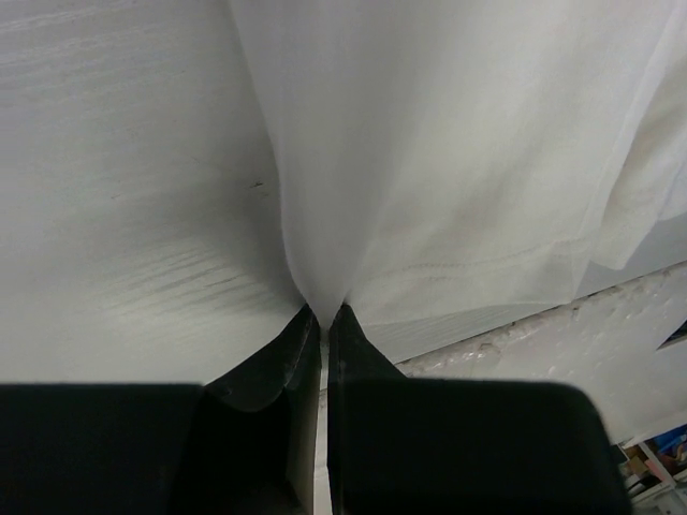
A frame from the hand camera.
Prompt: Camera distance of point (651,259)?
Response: About 20.9 cm

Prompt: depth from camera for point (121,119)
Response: About 8.1 cm

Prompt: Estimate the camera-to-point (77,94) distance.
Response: About 7.6 cm

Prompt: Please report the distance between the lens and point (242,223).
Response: About 10.9 cm

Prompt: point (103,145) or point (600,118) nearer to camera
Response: Point (103,145)

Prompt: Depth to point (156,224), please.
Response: About 10.1 cm

